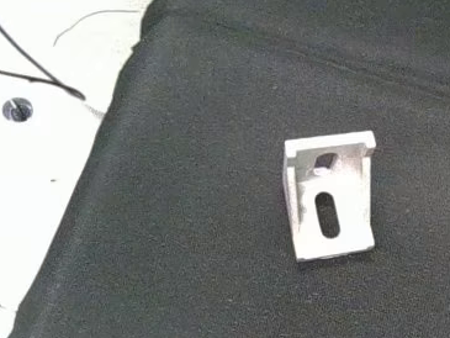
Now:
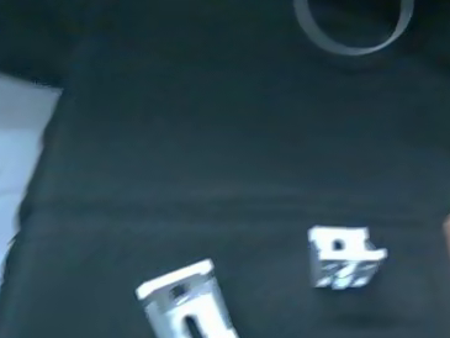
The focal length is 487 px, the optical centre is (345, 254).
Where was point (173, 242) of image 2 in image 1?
[320, 98]
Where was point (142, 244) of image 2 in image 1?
[284, 91]
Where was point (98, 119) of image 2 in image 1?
out of view
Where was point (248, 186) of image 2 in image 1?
[423, 53]
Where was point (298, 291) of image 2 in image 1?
out of view
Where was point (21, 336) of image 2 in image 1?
[128, 164]
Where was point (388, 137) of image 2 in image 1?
out of view
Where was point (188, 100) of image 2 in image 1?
out of view
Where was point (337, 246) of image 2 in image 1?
out of view
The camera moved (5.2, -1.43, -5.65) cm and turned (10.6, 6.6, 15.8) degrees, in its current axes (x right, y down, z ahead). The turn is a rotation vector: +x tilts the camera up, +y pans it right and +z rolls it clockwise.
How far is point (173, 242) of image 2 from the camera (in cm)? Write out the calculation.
Same point in image 1: (320, 98)
Lens distortion: small
Corrected for the turn = (320, 98) rotated by (-10.6, -6.6, -15.8) degrees = (237, 210)
Parallax in x = 237 - 173 = 64 px
Pixels from centre = 237 - 345 = -108 px
Depth = (focal length · move right - pixels from centre · move ahead) / parallax = (487 · 5.2 - (-108) · (-5.65)) / 64 = (2532.4 - 610.2) / 64 = 1922.2 / 64 = 30.0 cm
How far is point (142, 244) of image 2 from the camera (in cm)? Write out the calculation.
Same point in image 1: (284, 91)
Lens distortion: small
Corrected for the turn = (284, 91) rotated by (-10.6, -6.6, -15.8) degrees = (200, 212)
Parallax in x = 200 - 142 = 58 px
Pixels from centre = 200 - 345 = -145 px
Depth = (focal length · move right - pixels from centre · move ahead) / parallax = (487 · 5.2 - (-145) · (-5.65)) / 58 = (2532.4 - 819.25) / 58 = 1713.15 / 58 = 29.5 cm
